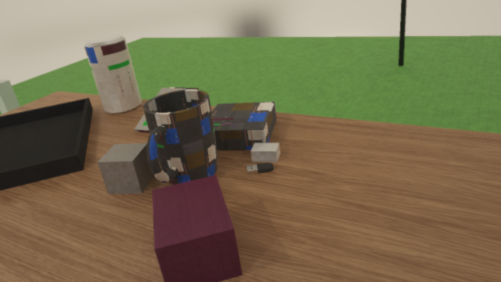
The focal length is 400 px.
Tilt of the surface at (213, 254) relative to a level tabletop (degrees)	90
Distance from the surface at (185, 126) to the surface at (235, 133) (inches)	3.8
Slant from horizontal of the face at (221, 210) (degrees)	0
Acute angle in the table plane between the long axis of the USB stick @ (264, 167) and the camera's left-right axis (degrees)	3
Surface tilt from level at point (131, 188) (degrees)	90
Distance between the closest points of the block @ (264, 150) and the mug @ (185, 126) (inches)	1.6
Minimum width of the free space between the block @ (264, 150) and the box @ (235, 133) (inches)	0.3
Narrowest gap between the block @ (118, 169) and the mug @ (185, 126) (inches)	0.4
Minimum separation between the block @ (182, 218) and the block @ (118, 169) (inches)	3.1
